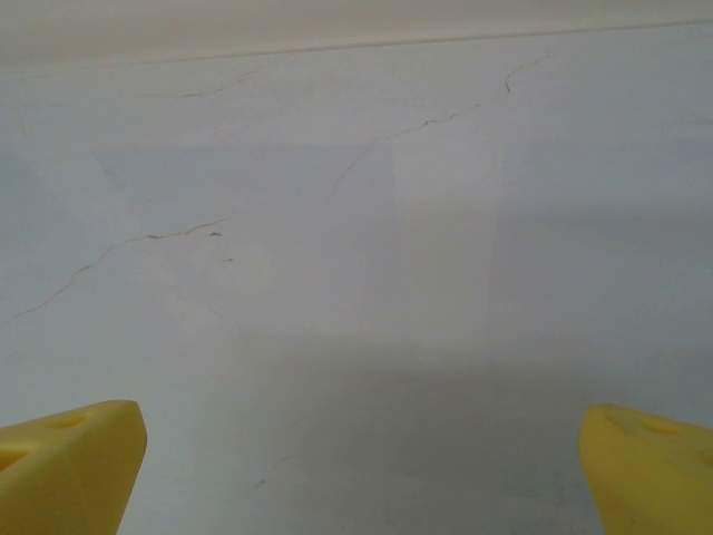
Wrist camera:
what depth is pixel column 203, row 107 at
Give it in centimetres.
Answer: 35.3 cm
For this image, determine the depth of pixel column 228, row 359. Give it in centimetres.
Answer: 19.6 cm
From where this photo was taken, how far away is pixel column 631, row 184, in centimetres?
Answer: 22.7 cm
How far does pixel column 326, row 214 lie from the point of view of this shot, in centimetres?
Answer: 24.8 cm
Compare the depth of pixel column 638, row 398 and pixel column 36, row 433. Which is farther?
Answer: Pixel column 638, row 398
